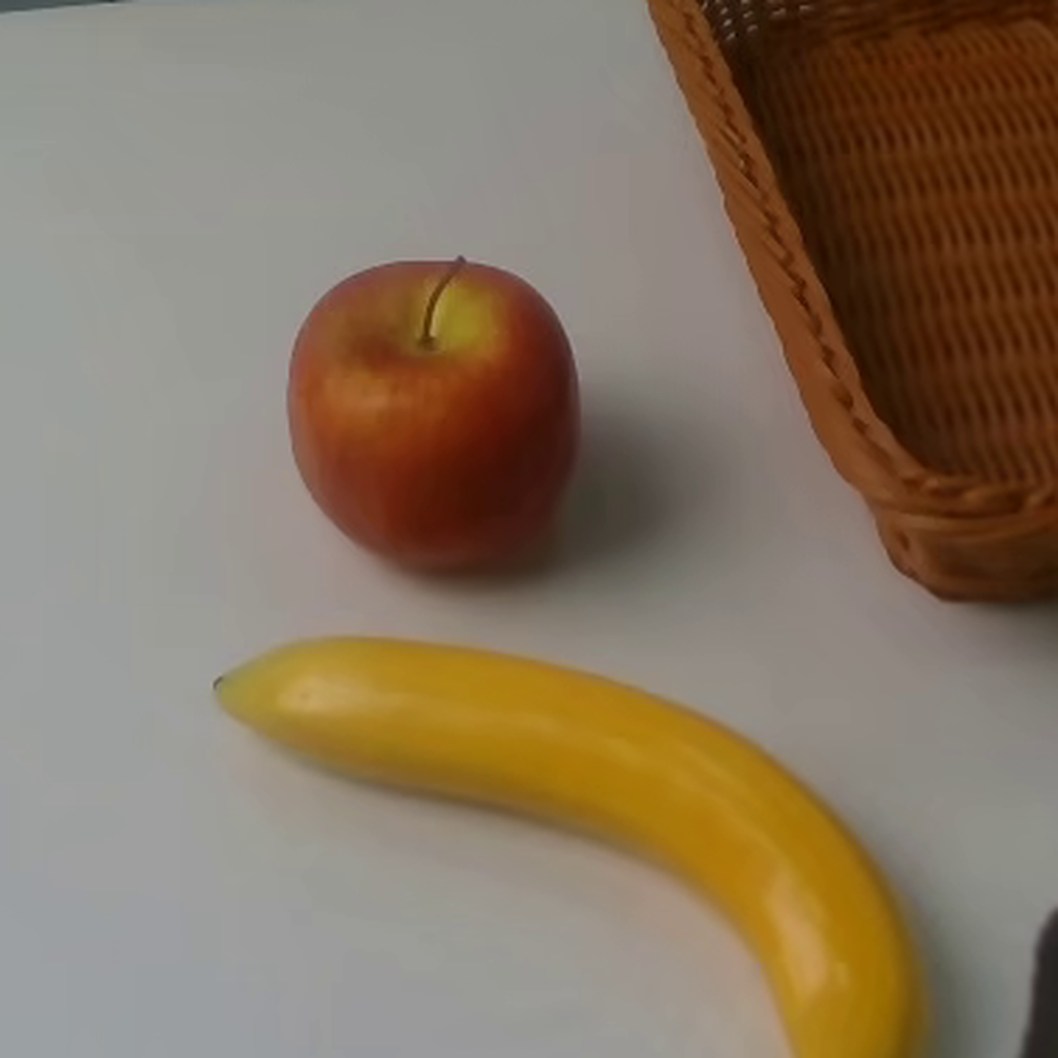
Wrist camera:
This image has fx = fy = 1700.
Operator: Which half of the picture would contain the part of the wicker basket seen at x=978, y=223, right or left, after a flip that keeps the left and right edges where they are?
Robot: right
Operator: If a tool sweeps the red apple leftward in the camera image, does the red apple get closer to the yellow banana?
Robot: no
Operator: Two claims: the yellow banana is to the left of the red apple, or the yellow banana is to the right of the red apple, from the camera's view. Which direction appears in the true claim: left or right?
Robot: right
Operator: With x growing to the right, is centre_x minus the wicker basket seen at x=978, y=223's x greater than zero?
Robot: no
